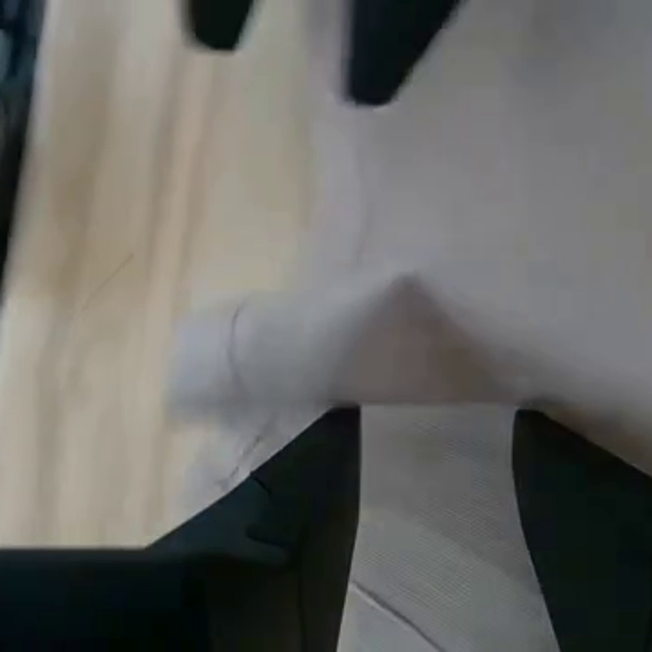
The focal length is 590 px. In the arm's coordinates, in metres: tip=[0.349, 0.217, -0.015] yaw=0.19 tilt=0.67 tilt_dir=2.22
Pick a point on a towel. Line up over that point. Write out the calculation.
Towel: pixel (402, 317)
Where the gripper would land: (448, 430)
Error right in the picture ≈ -0.008 m
Error up in the picture ≈ 0.022 m
Picture right, in the arm's axes = (cos(yaw), sin(yaw)) = (cos(0.19), sin(0.19)) = (0.982, 0.189)
Picture up, in the arm's axes = (-sin(yaw), cos(yaw)) = (-0.189, 0.982)
Move = error right · picture right + error up · picture up = -0.008 · (0.982, 0.189) + 0.022 · (-0.189, 0.982) = (-0.012, 0.020) m
Goal = tip + move = (0.349, 0.217) + (-0.012, 0.020) = (0.337, 0.237) m
Length of the move = √((-0.012)² + 0.020²) = 0.023 m
Lined up before the move (within 0.02 m)? 0.023 ≥ 0.02, so no
